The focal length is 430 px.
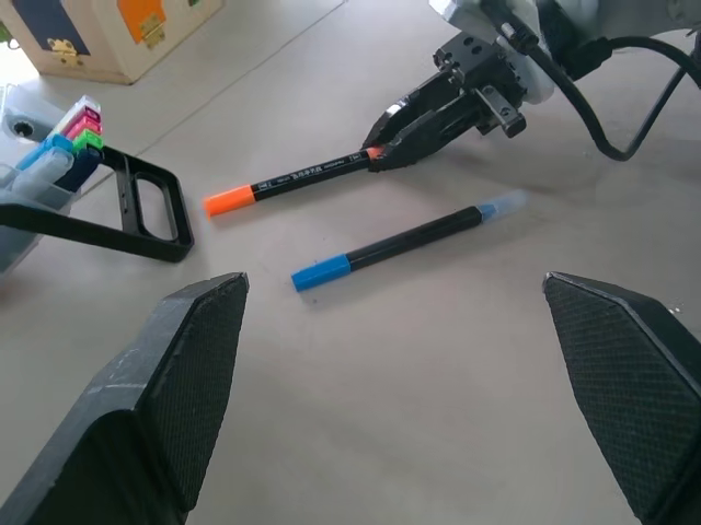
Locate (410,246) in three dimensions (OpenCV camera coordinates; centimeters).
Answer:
(3.6, -1.1, 25.8)

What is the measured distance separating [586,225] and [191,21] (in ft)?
1.522

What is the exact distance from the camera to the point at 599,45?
0.251 m

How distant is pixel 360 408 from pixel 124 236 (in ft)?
0.518

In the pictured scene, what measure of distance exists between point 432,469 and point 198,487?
138 millimetres

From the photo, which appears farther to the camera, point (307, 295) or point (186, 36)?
point (186, 36)

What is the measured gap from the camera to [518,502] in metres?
0.173

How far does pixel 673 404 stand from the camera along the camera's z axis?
6.3cm

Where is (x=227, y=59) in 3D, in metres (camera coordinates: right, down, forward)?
(-0.125, -0.211, 0.442)

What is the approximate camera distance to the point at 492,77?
0.260 metres

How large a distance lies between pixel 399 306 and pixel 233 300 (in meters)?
0.155

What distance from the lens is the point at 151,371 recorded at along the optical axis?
6.1 cm

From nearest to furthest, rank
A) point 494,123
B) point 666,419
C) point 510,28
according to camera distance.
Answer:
point 666,419, point 510,28, point 494,123

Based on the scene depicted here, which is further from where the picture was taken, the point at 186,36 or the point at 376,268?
the point at 186,36

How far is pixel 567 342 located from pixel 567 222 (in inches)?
7.32

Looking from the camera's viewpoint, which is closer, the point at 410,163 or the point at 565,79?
the point at 565,79

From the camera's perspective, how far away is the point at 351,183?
0.992ft

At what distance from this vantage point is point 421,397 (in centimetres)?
20.5

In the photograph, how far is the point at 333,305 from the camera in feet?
0.799

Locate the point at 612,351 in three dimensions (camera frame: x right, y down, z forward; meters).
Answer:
(0.047, 0.016, 0.077)

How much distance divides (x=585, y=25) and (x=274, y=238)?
0.224 metres

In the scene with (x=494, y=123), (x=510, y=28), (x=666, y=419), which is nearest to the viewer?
(x=666, y=419)

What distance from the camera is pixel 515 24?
0.711ft
